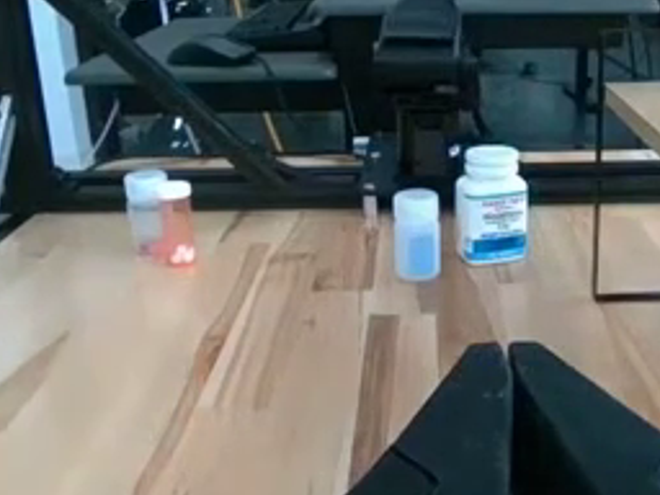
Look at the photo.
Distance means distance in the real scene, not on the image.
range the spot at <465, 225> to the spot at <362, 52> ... 20.9 inches.
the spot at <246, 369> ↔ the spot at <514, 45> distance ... 28.2 inches.
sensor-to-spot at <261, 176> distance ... 29.9 inches.
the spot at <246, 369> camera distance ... 19.5 inches.
